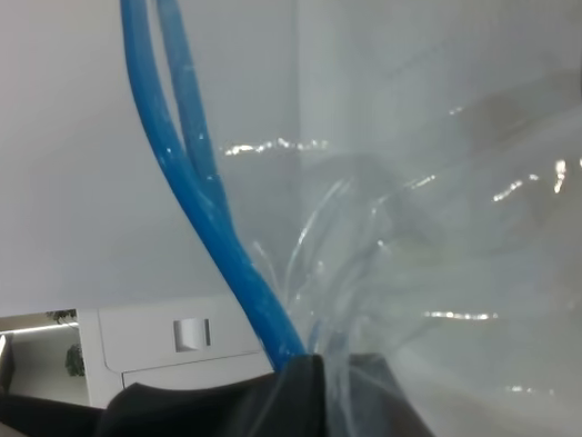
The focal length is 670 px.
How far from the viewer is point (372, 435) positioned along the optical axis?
0.09 m

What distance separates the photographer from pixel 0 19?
654 mm

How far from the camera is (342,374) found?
0.11 meters

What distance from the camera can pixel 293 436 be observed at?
0.09 metres
